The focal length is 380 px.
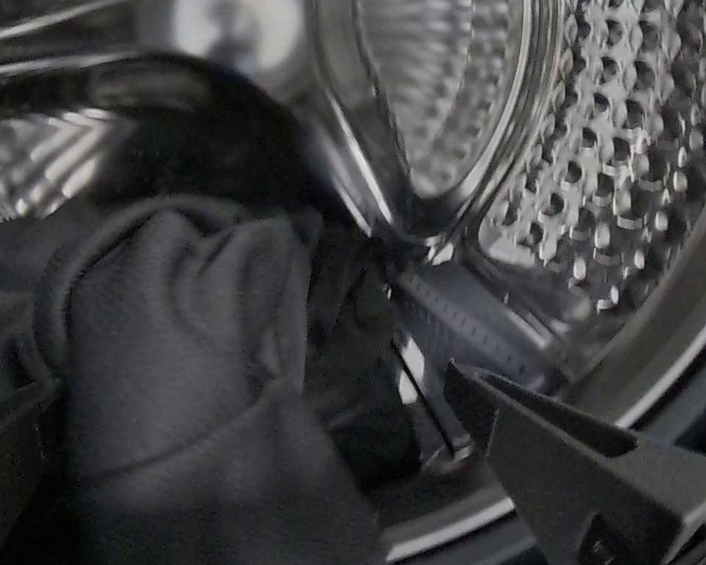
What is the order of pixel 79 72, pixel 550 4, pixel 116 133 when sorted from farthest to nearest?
pixel 550 4 > pixel 116 133 > pixel 79 72

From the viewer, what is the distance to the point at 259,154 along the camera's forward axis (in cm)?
22.5

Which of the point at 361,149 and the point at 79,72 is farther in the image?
the point at 361,149

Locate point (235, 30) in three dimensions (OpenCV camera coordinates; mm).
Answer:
(-57, -130, 162)

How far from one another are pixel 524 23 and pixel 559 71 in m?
0.050

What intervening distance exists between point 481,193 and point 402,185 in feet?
0.267

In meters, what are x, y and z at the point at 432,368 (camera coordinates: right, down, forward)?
(0.054, 0.059, 0.270)

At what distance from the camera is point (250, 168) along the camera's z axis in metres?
0.231

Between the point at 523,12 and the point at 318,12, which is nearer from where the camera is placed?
the point at 318,12

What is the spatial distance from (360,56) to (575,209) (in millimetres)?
185

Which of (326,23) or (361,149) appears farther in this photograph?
(361,149)

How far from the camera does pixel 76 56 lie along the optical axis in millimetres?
149

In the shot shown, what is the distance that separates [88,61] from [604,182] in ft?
1.114

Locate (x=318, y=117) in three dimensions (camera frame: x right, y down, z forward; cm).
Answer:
(-1.8, -9.9, 21.6)

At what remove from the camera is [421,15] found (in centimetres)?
23.5

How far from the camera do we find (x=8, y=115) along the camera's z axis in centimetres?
16.5

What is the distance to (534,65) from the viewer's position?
0.915 feet

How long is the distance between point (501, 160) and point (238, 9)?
25.1 centimetres

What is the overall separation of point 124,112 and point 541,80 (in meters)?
0.321

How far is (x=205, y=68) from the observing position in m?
0.169

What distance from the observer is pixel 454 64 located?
27.0 centimetres

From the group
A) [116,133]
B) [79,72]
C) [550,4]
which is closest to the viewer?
[79,72]

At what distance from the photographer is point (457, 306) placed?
0.257 meters
